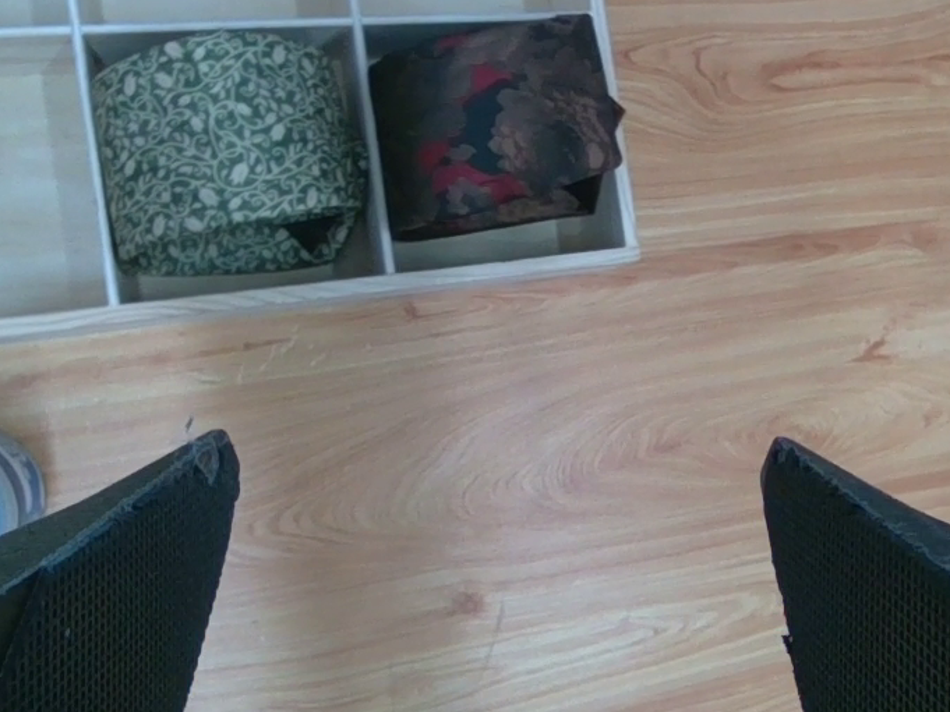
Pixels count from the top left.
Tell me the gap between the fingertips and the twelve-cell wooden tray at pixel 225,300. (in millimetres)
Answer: 237 millimeters
